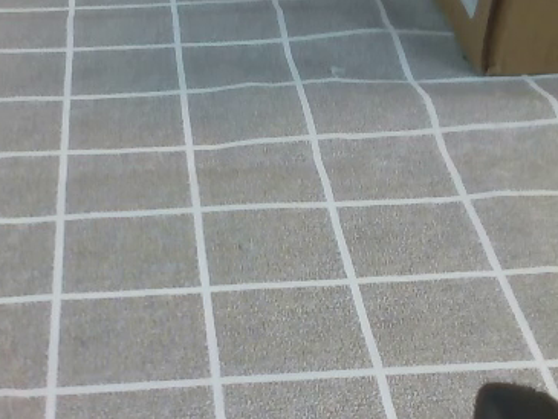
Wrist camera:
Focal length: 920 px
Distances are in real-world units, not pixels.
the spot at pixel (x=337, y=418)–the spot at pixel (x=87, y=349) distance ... 7.9cm
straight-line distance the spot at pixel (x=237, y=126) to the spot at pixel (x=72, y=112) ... 6.9cm
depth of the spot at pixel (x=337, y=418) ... 26.7cm
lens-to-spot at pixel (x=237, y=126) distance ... 37.5cm
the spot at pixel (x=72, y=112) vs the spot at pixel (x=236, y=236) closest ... the spot at pixel (x=236, y=236)
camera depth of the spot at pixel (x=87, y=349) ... 28.2cm
